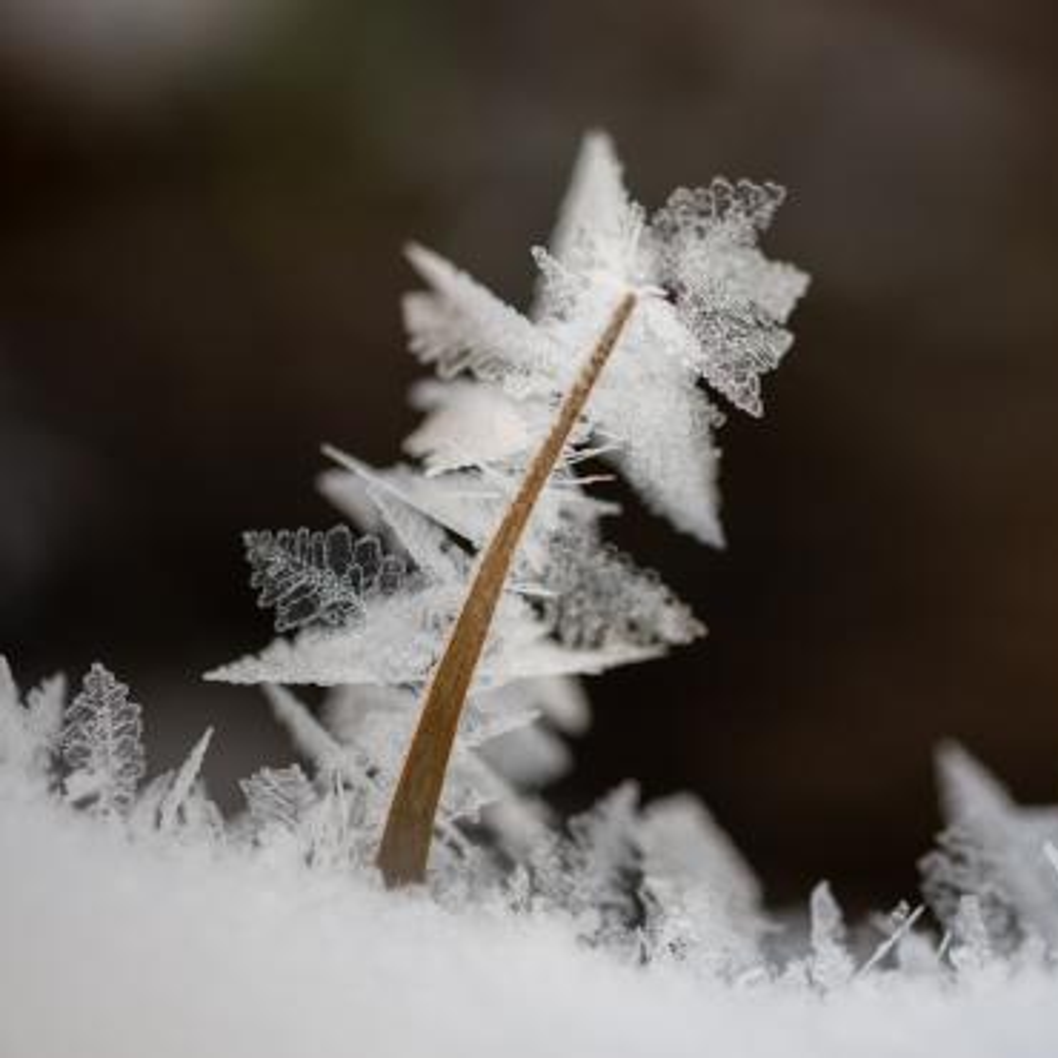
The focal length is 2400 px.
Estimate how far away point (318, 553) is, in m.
0.10
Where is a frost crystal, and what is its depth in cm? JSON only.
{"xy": [318, 576], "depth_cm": 9.5}
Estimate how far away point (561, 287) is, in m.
0.09
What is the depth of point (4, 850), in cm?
8.6
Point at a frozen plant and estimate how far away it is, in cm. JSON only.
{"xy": [518, 484], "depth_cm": 9.2}
